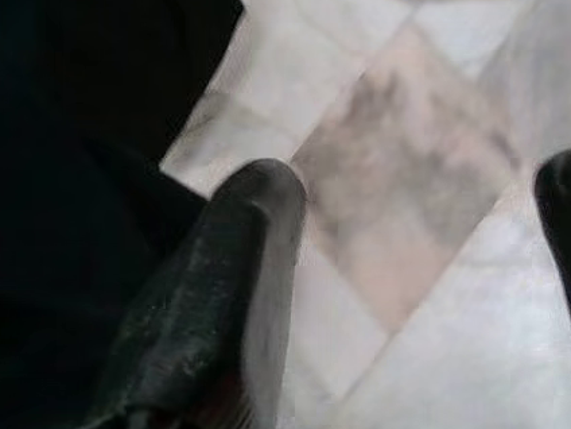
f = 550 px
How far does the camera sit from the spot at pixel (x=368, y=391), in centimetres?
It's roughly 68.7 centimetres from the lens.
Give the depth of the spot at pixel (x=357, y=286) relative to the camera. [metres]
About 0.741 metres.
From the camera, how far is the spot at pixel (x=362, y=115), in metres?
Looks like 0.833 metres.
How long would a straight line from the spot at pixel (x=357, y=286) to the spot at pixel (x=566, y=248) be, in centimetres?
approx 66.5 centimetres
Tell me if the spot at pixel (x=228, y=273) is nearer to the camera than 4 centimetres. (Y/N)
N
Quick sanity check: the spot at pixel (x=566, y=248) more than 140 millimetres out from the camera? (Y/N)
N
